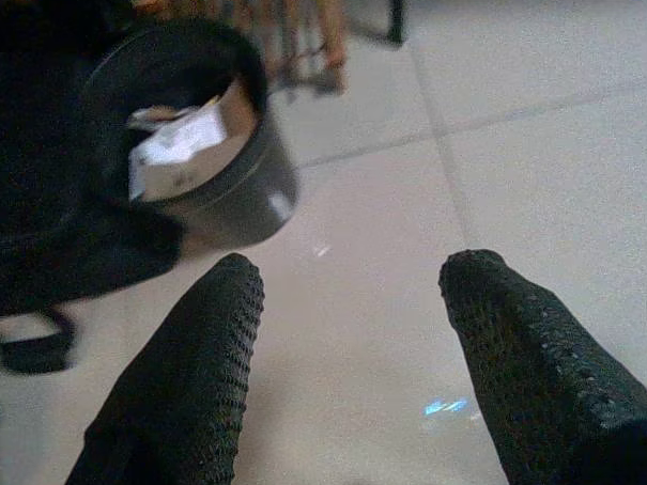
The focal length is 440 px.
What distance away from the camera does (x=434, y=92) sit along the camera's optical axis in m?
0.755

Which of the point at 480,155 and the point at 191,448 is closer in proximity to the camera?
the point at 191,448

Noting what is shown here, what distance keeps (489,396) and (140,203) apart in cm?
50.3

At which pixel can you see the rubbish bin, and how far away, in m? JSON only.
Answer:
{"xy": [226, 187], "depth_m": 0.500}

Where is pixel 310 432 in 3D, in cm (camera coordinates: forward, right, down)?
(64.4, -1.9, 28.1)

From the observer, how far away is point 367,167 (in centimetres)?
74.3

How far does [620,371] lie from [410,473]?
626 mm

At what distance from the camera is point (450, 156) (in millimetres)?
721

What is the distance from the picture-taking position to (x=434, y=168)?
0.721m

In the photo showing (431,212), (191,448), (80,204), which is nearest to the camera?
(191,448)

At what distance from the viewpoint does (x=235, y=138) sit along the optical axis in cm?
58.3

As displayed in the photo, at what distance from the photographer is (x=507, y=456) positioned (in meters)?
0.075

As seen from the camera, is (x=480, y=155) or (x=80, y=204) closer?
(x=80, y=204)

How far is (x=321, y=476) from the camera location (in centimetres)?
62.5

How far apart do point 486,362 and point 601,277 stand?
0.667 m

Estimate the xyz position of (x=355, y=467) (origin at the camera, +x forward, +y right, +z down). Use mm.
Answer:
(620, 46, 321)

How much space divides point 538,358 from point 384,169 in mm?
690

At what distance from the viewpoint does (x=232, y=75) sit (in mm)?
597
